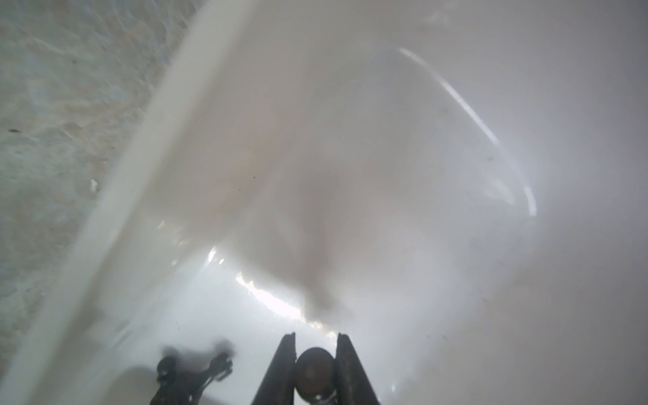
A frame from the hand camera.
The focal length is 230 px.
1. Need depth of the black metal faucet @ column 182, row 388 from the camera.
11.0 centimeters
